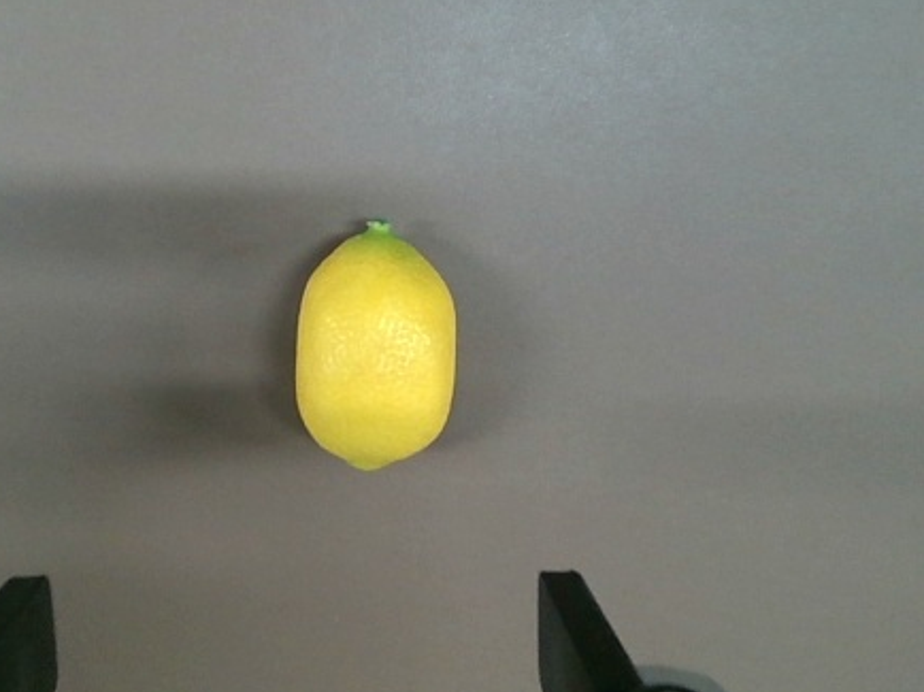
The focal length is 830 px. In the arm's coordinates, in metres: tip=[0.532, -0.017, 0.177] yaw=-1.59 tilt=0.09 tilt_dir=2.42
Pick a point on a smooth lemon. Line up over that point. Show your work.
Smooth lemon: pixel (377, 348)
Where the gripper would land: (338, 386)
Error right in the picture ≈ 0.015 m
Error up in the picture ≈ 0.014 m
Picture right, in the arm's axes = (cos(yaw), sin(yaw)) = (cos(-1.59), sin(-1.59)) = (-0.019, -1.000)
Picture up, in the arm's axes = (-sin(yaw), cos(yaw)) = (1.000, -0.019)
Move = error right * picture right + error up * picture up = 0.015 * (-0.019, -1.000) + 0.014 * (1.000, -0.019) = (0.014, -0.015) m
Goal = tip + move = (0.532, -0.017) + (0.014, -0.015) = (0.546, -0.032) m
Length of the move = sqrt(0.014^2 + (-0.015)^2) = 0.021 m
Lined up before the move (within 0.02 m)? 0.021 >= 0.02, so no
